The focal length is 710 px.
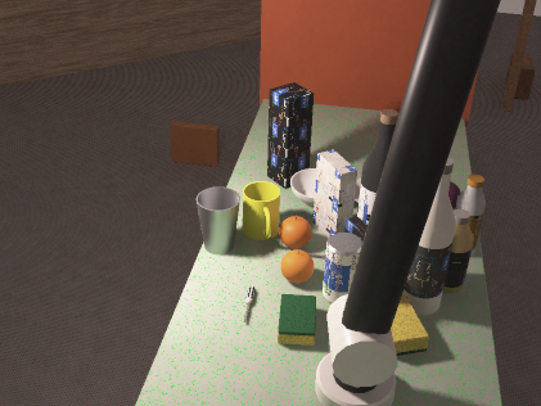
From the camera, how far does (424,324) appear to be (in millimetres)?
1251

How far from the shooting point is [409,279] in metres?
1.243

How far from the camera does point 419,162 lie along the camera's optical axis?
848 millimetres

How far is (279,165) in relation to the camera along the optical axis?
5.214 ft

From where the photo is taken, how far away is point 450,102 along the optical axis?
2.636 feet

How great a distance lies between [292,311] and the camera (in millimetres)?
1230

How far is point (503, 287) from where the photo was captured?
2762 mm

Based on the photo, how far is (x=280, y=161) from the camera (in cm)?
158.0

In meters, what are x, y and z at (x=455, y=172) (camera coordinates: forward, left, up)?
(1.682, -0.444, 0.072)

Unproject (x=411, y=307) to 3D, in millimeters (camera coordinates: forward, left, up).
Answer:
(1235, -247, -183)

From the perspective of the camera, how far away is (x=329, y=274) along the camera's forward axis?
1258 millimetres

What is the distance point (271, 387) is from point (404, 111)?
1.700 feet

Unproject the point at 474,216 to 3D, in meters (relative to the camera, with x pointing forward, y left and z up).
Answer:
(1.354, -0.395, -0.026)
